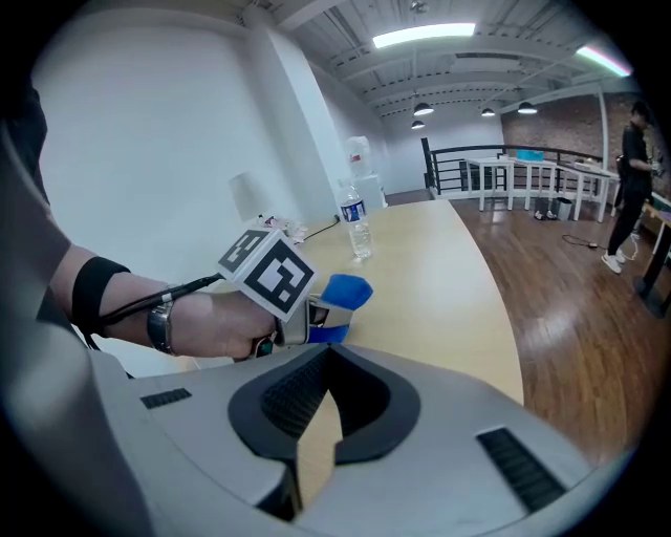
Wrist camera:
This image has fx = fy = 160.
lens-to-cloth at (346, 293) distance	0.27m
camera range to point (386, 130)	4.06m
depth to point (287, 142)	1.06m
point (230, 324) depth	0.13m
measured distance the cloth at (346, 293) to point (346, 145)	1.91m
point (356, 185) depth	1.74m
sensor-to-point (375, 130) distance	4.24m
